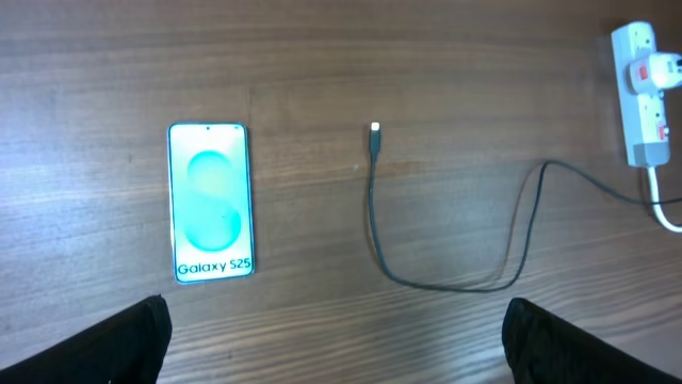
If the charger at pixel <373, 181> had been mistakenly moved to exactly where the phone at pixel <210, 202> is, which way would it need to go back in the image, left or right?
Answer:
Right
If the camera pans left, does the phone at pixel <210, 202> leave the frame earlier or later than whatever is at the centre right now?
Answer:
Later
